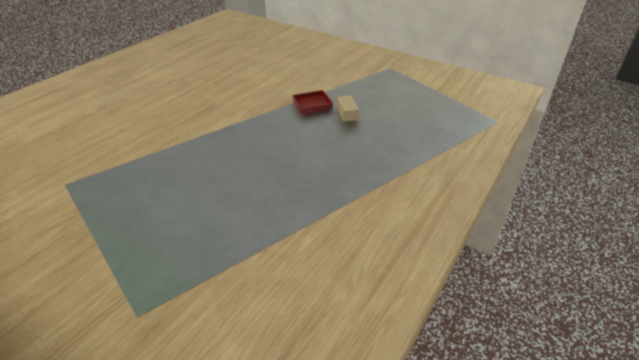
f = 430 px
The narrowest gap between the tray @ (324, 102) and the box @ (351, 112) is 0.8 centimeters.
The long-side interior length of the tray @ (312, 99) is 6.0 centimeters.
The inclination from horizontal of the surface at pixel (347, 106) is 1 deg.
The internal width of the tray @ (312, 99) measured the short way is 5.4 centimeters.
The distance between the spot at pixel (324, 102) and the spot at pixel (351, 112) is 8.2 centimeters.
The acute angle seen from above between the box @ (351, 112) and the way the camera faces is 10 deg.
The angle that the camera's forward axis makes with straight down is 51 deg.
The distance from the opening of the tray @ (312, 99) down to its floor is 1.0 centimeters.
